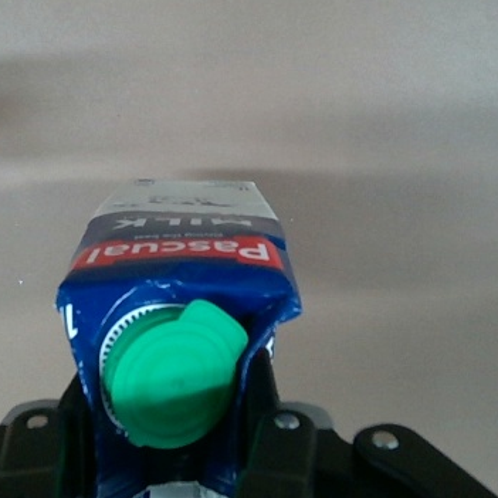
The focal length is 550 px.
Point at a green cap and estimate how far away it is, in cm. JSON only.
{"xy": [170, 362], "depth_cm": 12.2}
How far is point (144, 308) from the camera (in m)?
0.127
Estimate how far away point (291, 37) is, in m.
0.403
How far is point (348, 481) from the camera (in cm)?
10.5
